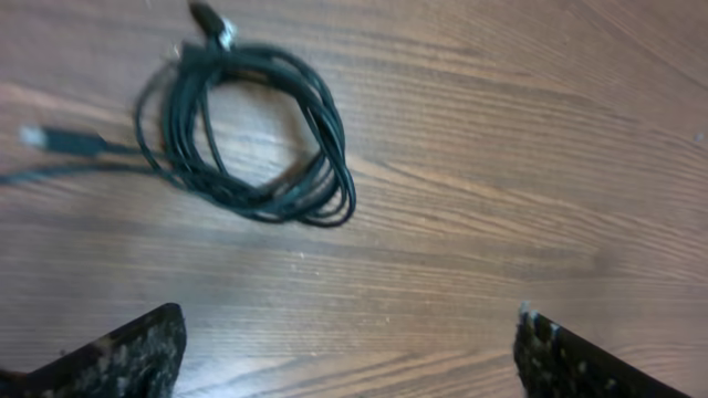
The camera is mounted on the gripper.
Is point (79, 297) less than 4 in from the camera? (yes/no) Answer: No.
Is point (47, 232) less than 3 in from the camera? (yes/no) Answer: No.
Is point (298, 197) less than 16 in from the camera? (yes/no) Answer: Yes.
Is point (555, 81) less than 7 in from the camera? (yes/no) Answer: No.
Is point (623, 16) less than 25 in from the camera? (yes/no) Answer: Yes.
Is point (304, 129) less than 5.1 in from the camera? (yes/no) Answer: No.
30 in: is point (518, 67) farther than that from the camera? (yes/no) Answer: No.
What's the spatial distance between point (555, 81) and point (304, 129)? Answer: 11.2 in.
